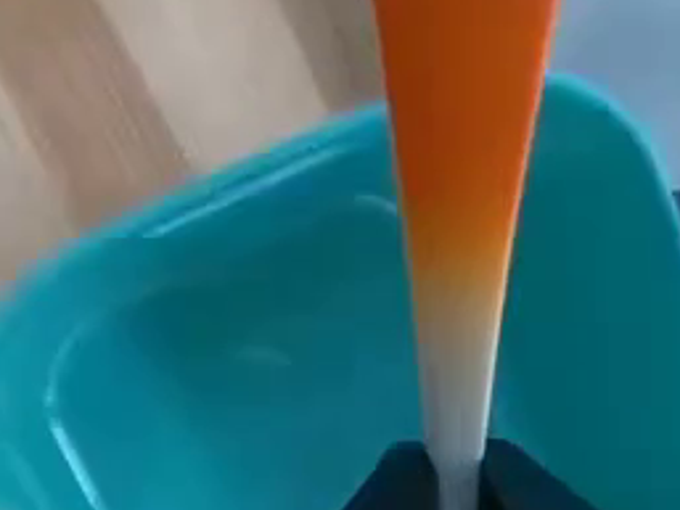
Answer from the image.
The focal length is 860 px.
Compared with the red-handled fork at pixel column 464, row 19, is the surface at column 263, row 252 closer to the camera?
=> No
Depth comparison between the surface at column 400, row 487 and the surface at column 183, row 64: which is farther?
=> The surface at column 183, row 64
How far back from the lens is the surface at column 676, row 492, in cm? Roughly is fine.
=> About 21 cm
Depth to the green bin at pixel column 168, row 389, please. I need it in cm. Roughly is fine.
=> About 21 cm
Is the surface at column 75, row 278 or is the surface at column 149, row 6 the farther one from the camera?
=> The surface at column 149, row 6
